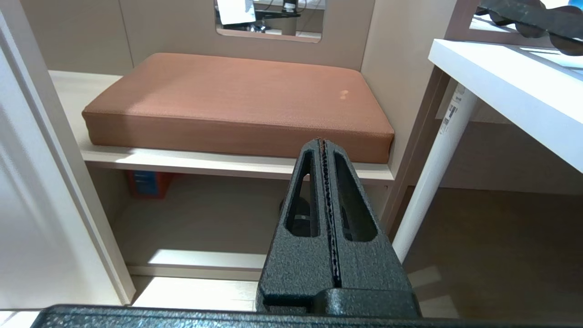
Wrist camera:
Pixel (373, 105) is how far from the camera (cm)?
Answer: Looks like 72.8 cm.
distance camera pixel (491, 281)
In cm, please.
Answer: Close to 93.0 cm.
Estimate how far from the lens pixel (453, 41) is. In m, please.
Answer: About 0.468 m from the camera.
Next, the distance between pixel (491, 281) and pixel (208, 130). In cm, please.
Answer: approx 98.5 cm
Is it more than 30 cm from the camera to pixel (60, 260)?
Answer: Yep.
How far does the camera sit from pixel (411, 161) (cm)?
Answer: Around 60.8 cm.
